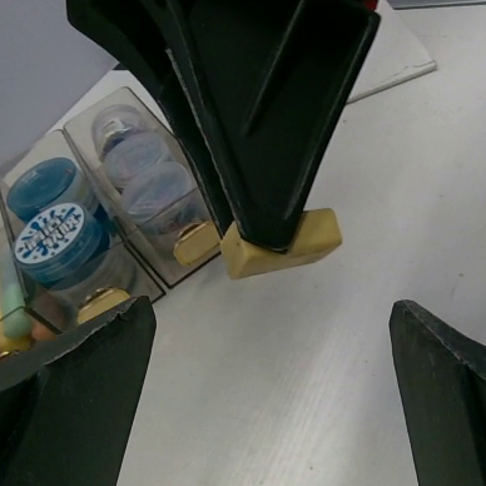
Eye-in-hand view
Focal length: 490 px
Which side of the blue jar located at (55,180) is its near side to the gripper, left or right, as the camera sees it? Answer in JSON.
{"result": "right"}
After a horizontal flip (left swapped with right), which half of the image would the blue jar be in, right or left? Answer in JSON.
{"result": "right"}
